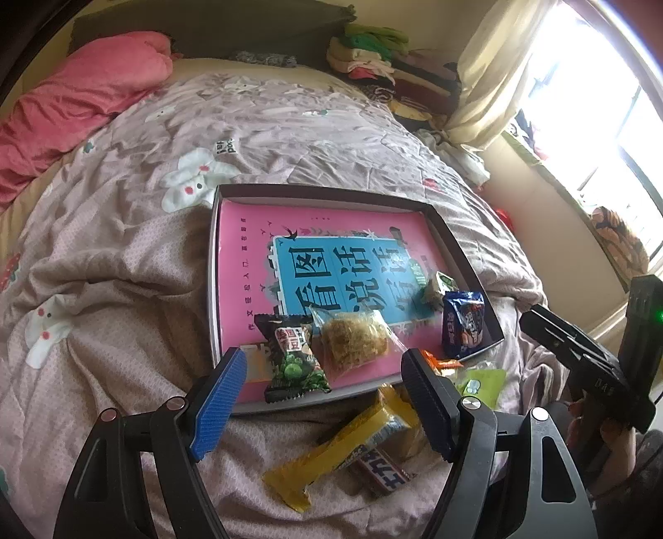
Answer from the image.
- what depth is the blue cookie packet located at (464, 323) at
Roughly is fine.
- 0.23 meters
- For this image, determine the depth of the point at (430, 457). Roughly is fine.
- 0.18 meters
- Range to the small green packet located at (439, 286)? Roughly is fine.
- 0.26 meters
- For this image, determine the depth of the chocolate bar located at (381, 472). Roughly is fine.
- 0.15 meters
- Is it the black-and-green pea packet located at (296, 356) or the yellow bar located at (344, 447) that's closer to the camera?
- The yellow bar
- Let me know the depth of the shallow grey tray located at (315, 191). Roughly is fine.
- 0.30 meters
